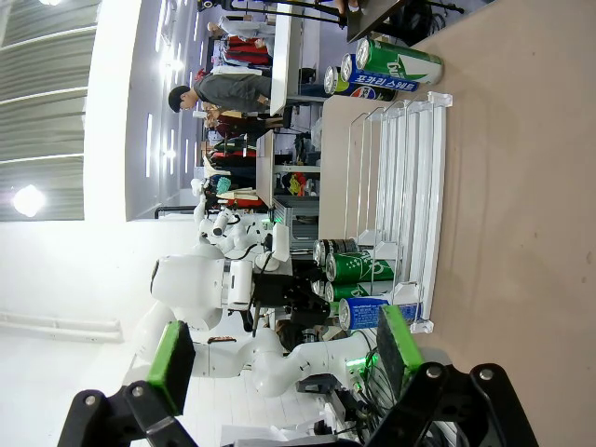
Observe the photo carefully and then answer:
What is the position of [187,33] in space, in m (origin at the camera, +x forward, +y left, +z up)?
(4.976, 1.960, 3.467)

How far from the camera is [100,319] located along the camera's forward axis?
12.740ft

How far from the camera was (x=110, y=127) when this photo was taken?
11.970 feet

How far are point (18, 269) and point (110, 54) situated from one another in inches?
124.97

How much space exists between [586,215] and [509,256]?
121 mm

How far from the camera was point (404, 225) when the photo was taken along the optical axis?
0.60 meters

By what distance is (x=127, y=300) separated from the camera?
3967mm

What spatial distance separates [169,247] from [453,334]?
4067 millimetres

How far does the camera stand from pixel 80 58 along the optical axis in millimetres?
3410

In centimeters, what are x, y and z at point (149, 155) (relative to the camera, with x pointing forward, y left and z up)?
(459.1, 222.8, 112.2)

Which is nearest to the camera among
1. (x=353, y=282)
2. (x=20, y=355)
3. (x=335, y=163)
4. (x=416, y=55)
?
(x=416, y=55)

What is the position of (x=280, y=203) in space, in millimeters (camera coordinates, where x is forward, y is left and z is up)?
(2780, 159, 233)

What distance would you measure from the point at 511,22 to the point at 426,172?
0.914 feet

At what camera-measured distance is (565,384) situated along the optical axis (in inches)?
9.77

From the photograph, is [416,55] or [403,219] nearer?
[416,55]

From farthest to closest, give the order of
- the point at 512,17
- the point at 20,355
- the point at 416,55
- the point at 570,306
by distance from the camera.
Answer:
the point at 20,355, the point at 416,55, the point at 512,17, the point at 570,306

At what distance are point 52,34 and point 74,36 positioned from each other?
40.6 centimetres

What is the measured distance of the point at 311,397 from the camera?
3.56 meters

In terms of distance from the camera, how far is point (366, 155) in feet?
2.53

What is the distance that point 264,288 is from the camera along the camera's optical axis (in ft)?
1.80

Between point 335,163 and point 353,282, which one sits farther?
point 335,163

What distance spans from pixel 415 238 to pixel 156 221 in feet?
13.00

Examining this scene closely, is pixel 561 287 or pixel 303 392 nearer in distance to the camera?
pixel 561 287
